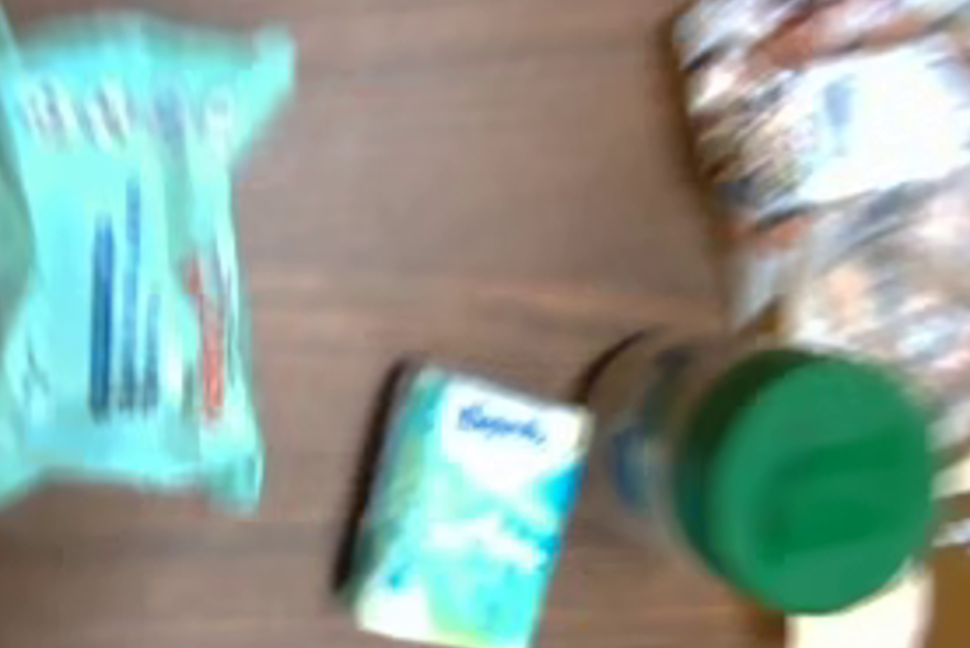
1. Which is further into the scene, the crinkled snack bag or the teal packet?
The crinkled snack bag.
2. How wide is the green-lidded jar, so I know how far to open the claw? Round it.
Approximately 9 cm.
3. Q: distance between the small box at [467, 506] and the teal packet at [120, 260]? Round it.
Approximately 11 cm.
